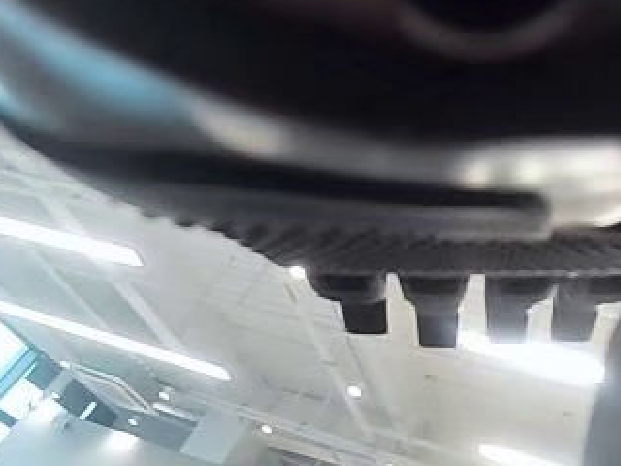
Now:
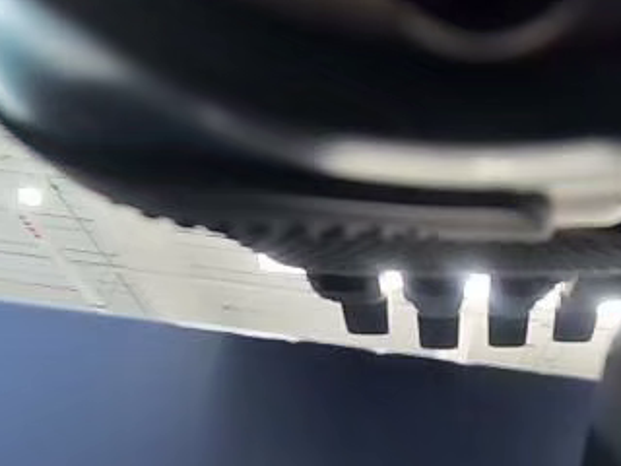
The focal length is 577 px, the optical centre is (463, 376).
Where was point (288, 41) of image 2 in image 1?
on the gripper
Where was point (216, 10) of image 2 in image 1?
on the gripper
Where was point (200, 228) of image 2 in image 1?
on the gripper
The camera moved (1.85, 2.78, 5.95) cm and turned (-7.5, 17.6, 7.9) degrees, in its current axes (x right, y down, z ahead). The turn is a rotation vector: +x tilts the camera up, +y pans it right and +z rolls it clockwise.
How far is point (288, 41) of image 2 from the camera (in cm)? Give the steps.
In image 1: it moves with the camera, so can't triangulate
Depth by eye ≈ 4.4 cm
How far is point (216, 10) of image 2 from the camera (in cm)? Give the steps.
In image 1: it moves with the camera, so can't triangulate
Depth by eye ≈ 4.3 cm
